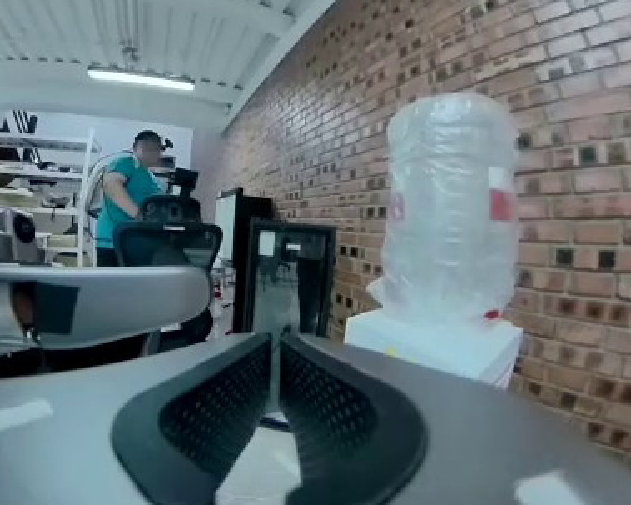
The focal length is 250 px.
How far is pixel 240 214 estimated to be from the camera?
1.299 meters

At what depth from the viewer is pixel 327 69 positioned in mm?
1213

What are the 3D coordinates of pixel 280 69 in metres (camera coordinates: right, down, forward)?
(-0.249, -1.487, 1.715)

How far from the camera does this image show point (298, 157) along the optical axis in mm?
1509

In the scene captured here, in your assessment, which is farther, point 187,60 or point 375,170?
point 187,60

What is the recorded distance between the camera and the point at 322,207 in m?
1.318

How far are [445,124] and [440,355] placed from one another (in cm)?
38.2

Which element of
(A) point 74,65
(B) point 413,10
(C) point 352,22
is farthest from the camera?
(A) point 74,65

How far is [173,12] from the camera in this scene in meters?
1.377

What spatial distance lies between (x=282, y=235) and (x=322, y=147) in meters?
0.579

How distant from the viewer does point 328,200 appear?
1271 mm

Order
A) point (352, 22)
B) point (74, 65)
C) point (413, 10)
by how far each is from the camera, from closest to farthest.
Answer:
point (413, 10) → point (352, 22) → point (74, 65)

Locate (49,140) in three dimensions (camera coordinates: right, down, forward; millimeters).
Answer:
(-2922, -1146, 1683)

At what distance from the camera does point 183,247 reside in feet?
3.461

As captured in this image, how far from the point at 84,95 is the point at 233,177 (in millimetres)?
2308

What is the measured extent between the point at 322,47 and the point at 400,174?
132.0 centimetres

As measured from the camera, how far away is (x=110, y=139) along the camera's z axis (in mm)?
2838

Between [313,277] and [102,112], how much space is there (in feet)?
11.572

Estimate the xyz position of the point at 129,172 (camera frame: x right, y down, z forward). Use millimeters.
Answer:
(-1068, -439, 1159)

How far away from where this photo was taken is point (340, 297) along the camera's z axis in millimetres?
1211

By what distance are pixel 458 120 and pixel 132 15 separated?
2654 millimetres

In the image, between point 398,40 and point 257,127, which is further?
point 257,127
